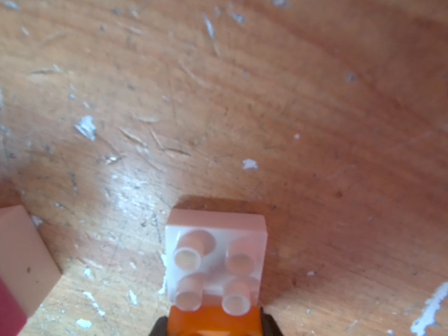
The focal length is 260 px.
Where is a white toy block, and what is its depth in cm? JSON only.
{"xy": [216, 243], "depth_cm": 8.3}
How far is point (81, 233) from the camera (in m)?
0.096
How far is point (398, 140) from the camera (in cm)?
7.5
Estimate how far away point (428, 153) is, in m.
0.076
